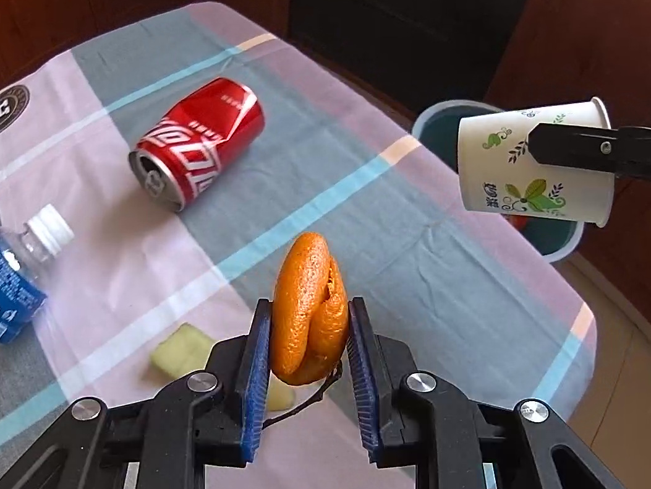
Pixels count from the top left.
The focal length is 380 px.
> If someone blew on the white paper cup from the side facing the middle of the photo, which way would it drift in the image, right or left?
Right.
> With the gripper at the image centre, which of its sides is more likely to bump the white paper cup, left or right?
Right.
